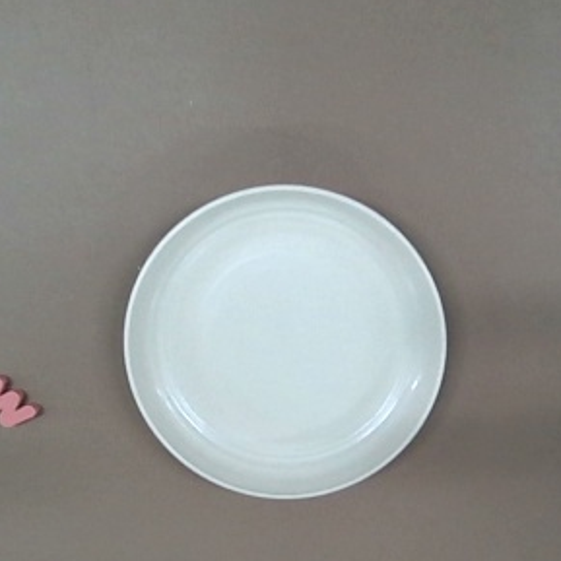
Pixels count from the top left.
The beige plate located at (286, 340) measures 20.0 cm across.
